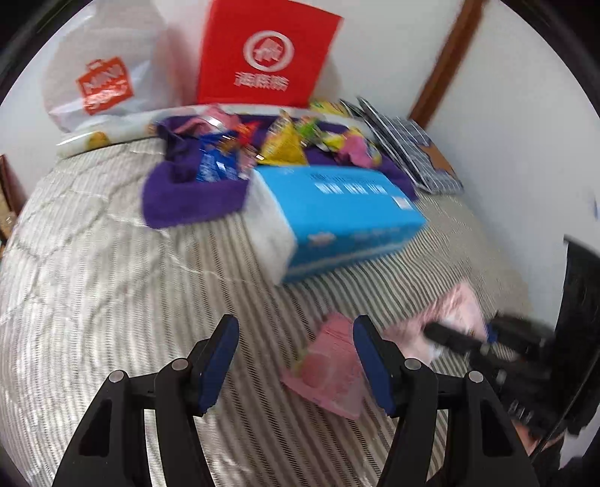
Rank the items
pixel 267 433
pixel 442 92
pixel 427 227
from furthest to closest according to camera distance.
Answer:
1. pixel 442 92
2. pixel 427 227
3. pixel 267 433

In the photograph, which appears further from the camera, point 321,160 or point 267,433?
point 321,160

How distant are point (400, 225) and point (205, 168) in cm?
19.6

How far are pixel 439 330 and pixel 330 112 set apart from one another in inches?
19.31

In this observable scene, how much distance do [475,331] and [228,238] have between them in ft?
0.710

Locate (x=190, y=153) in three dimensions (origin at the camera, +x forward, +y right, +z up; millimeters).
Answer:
(259, -139, 141)

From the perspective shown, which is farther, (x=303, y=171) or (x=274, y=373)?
(x=303, y=171)

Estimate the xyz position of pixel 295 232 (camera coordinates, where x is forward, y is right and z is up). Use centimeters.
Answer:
(14.2, 0.0, 1.7)

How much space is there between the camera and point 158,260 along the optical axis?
0.167 m

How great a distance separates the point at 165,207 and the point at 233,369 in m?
0.143

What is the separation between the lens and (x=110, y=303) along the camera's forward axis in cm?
13.1

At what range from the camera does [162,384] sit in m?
0.060

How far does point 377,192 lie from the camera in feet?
0.650

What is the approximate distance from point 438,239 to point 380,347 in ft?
0.950

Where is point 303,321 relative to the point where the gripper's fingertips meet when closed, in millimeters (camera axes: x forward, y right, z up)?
(37, 6, -10)

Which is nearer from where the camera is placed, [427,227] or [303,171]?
[303,171]

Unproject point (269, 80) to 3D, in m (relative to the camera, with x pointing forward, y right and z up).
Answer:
(0.331, -0.049, 0.335)

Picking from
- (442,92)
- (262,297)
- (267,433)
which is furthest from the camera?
(442,92)

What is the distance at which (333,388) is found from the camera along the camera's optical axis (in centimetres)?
13.6

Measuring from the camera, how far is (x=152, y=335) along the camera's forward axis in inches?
5.11

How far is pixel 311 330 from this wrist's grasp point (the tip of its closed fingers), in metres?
0.040

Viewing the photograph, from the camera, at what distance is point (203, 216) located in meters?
0.197

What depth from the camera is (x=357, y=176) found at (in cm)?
20.7

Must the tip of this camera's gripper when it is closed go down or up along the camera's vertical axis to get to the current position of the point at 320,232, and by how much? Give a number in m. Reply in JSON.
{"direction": "up", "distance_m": 0.053}

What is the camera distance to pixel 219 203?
0.196 m

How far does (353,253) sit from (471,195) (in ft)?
2.073

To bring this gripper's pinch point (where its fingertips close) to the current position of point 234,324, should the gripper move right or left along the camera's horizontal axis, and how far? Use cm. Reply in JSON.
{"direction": "left", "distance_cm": 3.0}
